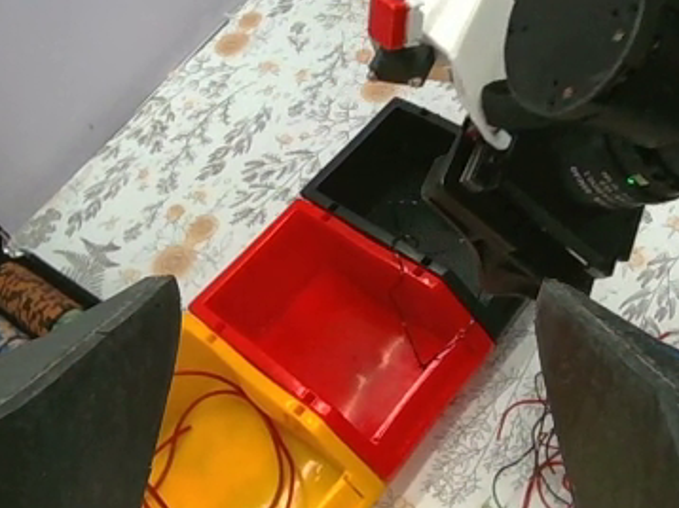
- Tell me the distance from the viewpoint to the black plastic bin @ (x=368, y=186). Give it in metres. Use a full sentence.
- The black plastic bin @ (x=368, y=186) lies at roughly 0.628 metres from the camera.
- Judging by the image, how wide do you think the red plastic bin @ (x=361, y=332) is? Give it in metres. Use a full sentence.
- A gripper closing on the red plastic bin @ (x=361, y=332) needs an opening of about 0.119 metres.
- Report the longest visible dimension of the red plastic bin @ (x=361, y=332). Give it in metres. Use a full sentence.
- Based on the photo, the length of the red plastic bin @ (x=361, y=332) is estimated at 0.181 metres.
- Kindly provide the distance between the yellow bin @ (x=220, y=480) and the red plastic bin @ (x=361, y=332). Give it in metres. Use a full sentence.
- The real-world distance between the yellow bin @ (x=220, y=480) and the red plastic bin @ (x=361, y=332) is approximately 0.149 metres.
